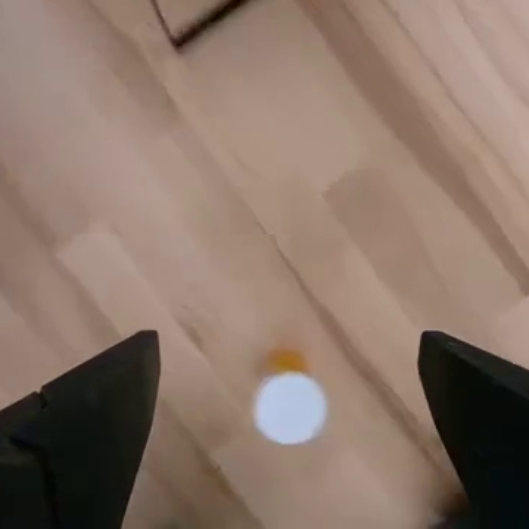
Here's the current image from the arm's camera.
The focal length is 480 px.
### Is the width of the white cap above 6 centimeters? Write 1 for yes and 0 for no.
0

